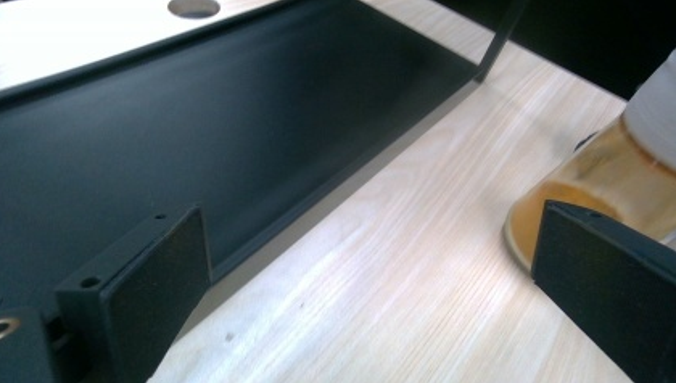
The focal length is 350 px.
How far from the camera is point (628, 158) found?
0.521ft

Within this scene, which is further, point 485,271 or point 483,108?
point 483,108

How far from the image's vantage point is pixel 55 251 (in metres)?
0.171

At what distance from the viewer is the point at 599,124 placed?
1.023ft

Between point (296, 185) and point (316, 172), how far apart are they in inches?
0.65

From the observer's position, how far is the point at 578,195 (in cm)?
17.6

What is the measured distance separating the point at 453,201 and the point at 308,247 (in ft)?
0.336

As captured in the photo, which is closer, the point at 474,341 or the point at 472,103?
the point at 474,341

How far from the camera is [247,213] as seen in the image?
0.200 meters

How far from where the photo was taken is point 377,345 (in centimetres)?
17.1

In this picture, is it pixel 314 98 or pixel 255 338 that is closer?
pixel 255 338

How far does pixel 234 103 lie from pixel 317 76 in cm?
7.4

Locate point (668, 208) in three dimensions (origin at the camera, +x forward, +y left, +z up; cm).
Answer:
(15.1, -14.4, -0.7)

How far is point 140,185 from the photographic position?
201mm

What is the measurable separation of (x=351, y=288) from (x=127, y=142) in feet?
0.545

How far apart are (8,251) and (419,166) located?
23.6 cm

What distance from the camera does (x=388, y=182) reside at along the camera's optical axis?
23.5 cm

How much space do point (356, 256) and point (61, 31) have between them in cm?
30.2

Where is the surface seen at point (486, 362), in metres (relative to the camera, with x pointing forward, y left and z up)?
(0.173, -0.074, -0.085)

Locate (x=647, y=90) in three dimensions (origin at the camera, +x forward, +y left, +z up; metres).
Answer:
(0.156, -0.139, 0.045)

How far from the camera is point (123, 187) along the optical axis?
0.199 meters
